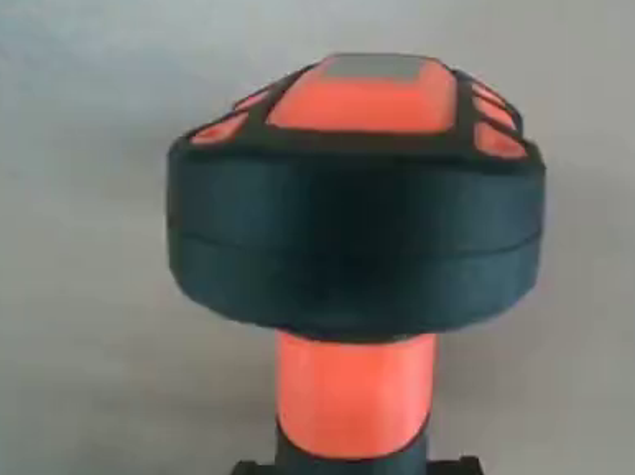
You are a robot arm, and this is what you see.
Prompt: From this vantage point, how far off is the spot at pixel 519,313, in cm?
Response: 26.8 centimeters

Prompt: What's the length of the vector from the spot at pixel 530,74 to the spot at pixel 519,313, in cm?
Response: 9.9 centimeters

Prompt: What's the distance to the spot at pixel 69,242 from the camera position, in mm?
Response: 259 millimeters

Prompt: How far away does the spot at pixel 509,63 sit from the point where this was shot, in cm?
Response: 24.2 centimeters

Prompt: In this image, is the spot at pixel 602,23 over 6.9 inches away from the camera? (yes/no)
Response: yes

